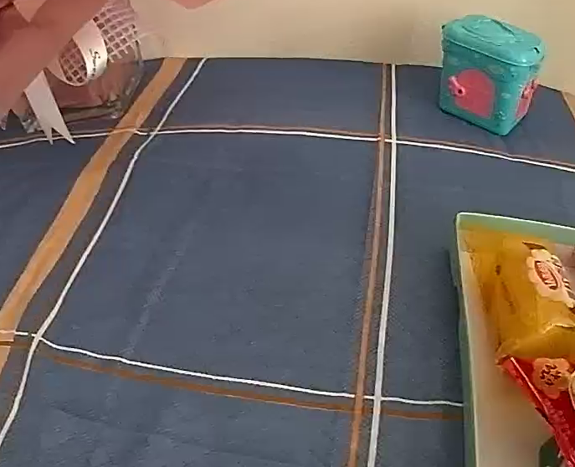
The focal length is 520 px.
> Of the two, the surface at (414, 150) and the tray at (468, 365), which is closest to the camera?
Depth-wise, of the surface at (414, 150) and the tray at (468, 365), the nearer is the tray at (468, 365).
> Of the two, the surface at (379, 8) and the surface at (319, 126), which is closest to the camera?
Depth-wise, of the surface at (379, 8) and the surface at (319, 126), the nearer is the surface at (319, 126).
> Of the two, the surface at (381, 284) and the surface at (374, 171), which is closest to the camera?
Depth-wise, of the surface at (381, 284) and the surface at (374, 171), the nearer is the surface at (381, 284).
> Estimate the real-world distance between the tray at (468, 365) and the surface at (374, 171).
The distance separating the tray at (468, 365) and the surface at (374, 171) is roughly 18.2 cm.
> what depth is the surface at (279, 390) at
The depth of the surface at (279, 390) is 25.8 cm.
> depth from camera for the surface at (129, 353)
From where the picture was taken, the surface at (129, 353) is about 27.6 cm away.
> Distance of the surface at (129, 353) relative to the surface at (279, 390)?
The distance from the surface at (279, 390) to the surface at (129, 353) is 8.9 cm.
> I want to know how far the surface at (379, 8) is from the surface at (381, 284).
distance from the surface at (379, 8) to the surface at (381, 284) is roughly 33.2 cm
